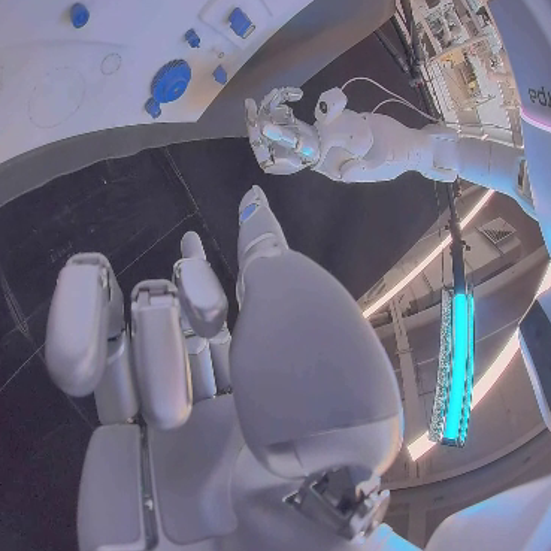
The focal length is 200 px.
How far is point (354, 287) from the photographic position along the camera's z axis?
1286 mm

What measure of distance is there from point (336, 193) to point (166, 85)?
0.995 metres

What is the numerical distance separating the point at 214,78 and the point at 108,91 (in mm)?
197

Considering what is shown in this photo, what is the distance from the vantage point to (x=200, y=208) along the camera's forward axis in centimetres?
96.4

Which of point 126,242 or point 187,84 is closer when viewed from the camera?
point 187,84

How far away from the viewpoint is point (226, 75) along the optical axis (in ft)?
0.883

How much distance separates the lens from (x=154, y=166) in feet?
2.555

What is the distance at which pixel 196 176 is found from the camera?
2.935 feet

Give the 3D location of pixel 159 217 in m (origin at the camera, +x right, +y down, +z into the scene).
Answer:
(-0.520, -0.212, 0.791)

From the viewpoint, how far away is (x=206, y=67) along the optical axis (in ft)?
0.790

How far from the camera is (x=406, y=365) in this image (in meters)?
2.098

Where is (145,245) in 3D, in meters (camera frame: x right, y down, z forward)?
(-0.545, -0.102, 0.730)

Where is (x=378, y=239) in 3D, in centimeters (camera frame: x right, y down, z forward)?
(65.4, -17.8, 118.3)

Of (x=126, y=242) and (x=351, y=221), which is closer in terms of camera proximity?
(x=126, y=242)

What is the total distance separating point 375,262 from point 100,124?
1.387 m

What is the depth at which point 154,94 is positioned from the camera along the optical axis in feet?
0.645

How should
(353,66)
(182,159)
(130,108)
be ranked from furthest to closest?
(182,159) > (353,66) > (130,108)

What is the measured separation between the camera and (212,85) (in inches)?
11.69

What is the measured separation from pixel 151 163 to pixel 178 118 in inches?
24.37

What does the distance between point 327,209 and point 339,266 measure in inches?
11.84

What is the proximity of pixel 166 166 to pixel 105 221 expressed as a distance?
0.379m

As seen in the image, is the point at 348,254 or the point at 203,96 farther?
the point at 348,254

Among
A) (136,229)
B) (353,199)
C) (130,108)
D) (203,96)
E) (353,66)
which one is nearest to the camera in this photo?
(130,108)
